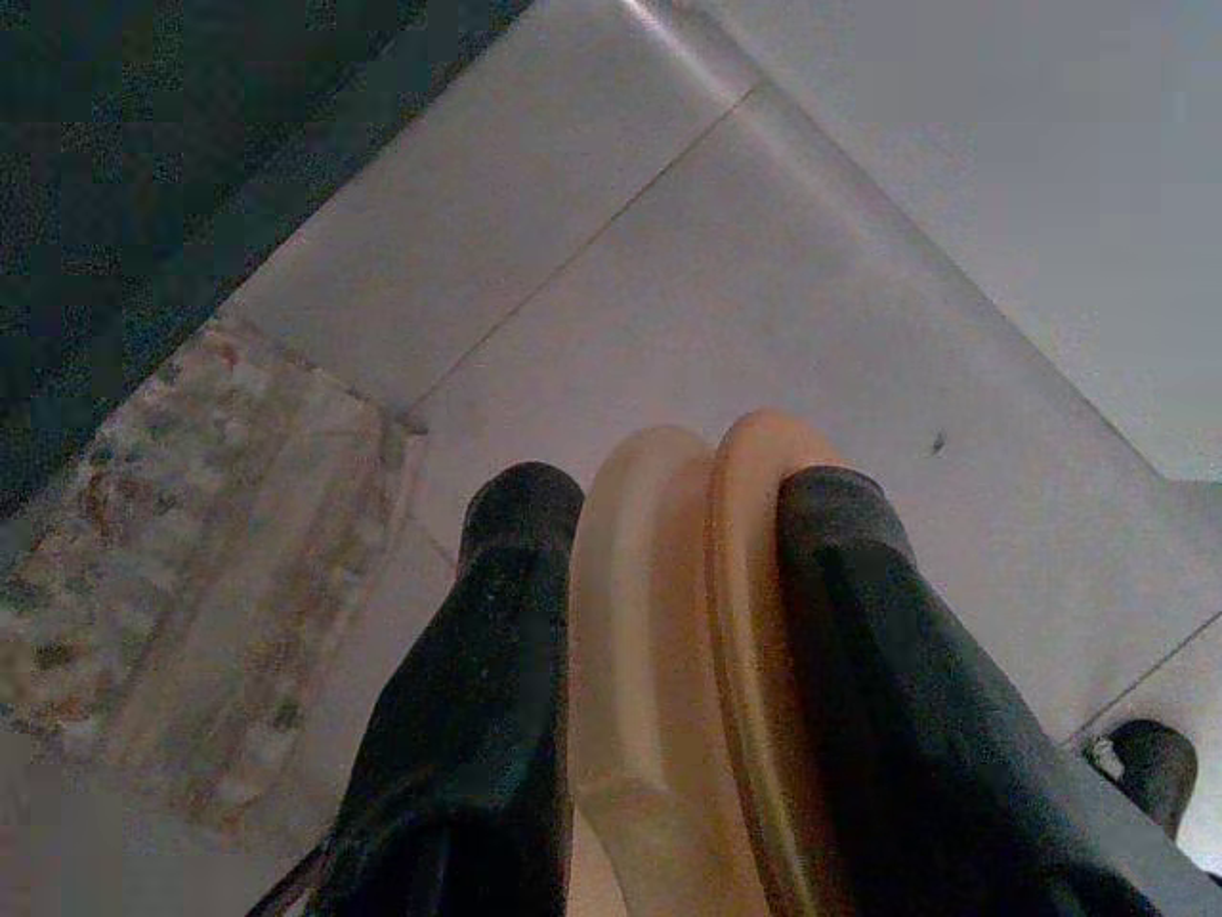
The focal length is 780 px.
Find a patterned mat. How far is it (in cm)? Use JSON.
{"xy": [184, 574], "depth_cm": 59.9}
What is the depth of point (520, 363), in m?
0.648
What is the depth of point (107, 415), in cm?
59.1
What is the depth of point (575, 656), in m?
0.072
